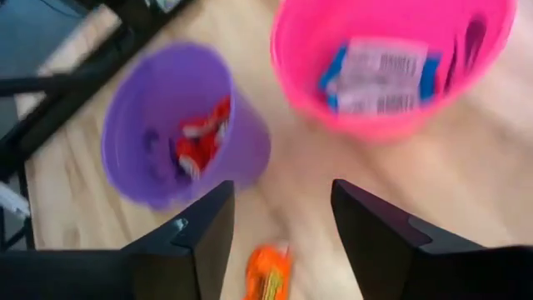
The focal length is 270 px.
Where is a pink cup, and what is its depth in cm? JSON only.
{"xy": [391, 67], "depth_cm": 25.3}
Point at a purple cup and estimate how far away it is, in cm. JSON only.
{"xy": [250, 143], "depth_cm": 24.5}
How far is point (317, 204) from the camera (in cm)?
27.4
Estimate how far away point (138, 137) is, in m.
0.284
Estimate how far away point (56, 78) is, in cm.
42.0
